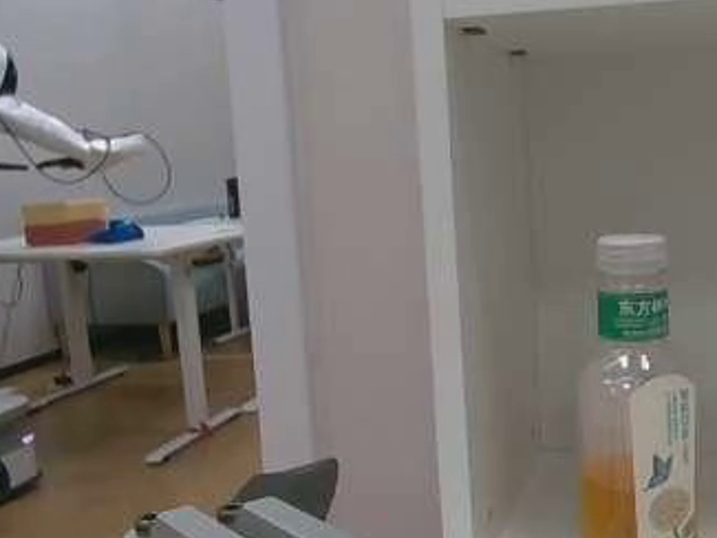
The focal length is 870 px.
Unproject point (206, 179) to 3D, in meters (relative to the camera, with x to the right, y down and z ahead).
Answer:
(-1.062, -0.640, 6.444)

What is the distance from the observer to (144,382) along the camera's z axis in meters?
4.273

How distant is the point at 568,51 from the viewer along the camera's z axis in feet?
2.054

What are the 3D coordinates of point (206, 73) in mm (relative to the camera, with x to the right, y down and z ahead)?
(-1074, -1412, 6509)

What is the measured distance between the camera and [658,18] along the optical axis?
481 millimetres

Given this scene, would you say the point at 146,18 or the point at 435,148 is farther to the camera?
the point at 146,18

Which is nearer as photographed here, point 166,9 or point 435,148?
point 435,148

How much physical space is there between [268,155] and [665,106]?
34.0cm

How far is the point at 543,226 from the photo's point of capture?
68.9cm

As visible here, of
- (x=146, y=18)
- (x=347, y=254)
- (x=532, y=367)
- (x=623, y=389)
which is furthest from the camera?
(x=146, y=18)

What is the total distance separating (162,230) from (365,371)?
3.101 m

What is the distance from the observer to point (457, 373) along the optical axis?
0.486m

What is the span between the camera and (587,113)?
2.170ft

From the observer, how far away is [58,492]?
2902mm

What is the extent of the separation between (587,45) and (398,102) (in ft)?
0.649

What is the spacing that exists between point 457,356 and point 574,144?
0.263 metres

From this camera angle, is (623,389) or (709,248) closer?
(623,389)

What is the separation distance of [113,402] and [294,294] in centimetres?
337.3

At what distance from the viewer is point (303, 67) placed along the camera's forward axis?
0.765 m

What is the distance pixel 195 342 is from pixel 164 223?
1.394m

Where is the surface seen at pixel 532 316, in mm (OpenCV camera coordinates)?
(142, 39, 695)

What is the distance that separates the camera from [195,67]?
251.91 inches

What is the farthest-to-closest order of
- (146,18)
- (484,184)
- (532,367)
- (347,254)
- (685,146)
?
(146,18)
(347,254)
(532,367)
(685,146)
(484,184)
